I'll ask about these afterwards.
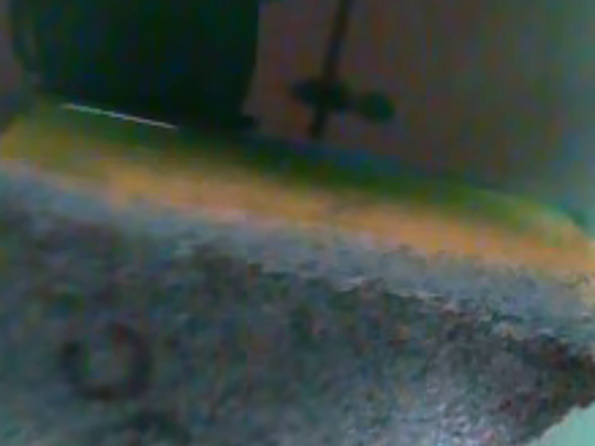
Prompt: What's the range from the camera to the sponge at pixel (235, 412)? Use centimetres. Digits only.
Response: 7.6

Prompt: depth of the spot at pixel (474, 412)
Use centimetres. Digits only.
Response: 7.9

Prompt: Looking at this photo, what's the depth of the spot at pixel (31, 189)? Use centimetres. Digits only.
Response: 7.1

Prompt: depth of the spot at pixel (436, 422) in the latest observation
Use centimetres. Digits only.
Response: 7.9

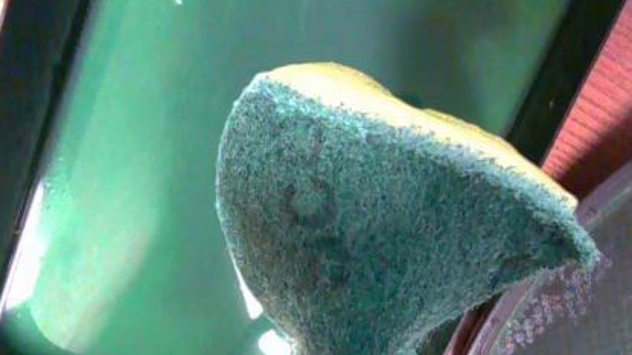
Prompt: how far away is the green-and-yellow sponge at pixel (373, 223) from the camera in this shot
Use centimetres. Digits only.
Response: 7.6

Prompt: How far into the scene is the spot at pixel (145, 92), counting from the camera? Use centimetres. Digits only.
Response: 21.4

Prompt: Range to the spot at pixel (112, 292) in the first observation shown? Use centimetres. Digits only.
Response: 7.2

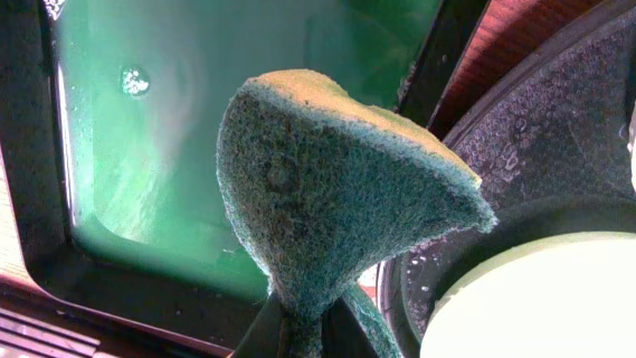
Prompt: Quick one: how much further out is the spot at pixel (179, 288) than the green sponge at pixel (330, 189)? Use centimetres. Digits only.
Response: 18.1

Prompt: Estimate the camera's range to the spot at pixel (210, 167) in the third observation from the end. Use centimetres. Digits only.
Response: 7.9

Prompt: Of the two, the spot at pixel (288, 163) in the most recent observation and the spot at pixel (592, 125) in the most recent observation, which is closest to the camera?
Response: spot at pixel (288, 163) in the most recent observation

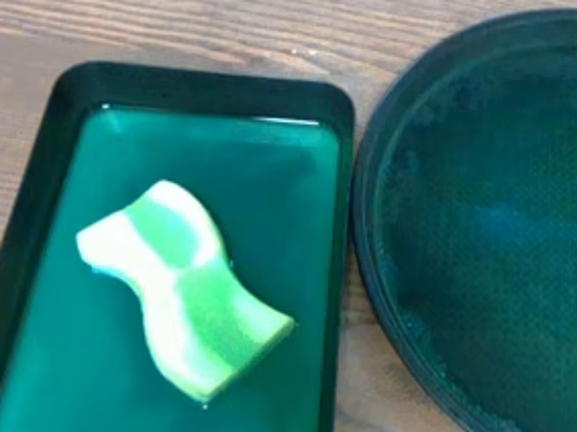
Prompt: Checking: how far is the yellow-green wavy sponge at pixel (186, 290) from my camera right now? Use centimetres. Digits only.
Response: 37.2

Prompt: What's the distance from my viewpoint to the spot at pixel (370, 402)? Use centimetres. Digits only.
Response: 36.9

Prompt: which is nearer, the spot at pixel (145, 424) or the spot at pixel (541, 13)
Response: spot at pixel (145, 424)

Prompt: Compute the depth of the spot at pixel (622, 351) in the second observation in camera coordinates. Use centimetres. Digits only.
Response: 20.1

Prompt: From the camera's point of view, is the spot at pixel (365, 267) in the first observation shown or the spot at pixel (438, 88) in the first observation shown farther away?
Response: spot at pixel (438, 88) in the first observation shown

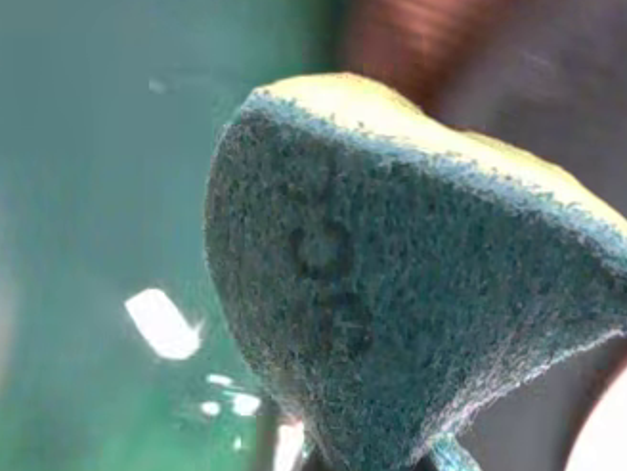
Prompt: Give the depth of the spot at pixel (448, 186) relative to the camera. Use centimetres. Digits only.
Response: 7.4

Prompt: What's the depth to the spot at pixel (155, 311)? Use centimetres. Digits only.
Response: 20.8

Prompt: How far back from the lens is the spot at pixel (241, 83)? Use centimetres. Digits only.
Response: 19.3

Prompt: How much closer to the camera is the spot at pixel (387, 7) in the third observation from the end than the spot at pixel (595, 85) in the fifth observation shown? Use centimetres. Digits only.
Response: 3.6

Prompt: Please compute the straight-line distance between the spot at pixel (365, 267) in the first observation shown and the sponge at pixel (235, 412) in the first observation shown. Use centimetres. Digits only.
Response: 1.7

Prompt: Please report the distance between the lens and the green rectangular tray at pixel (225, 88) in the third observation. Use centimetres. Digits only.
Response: 18.4

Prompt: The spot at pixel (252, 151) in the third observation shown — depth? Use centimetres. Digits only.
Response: 8.0

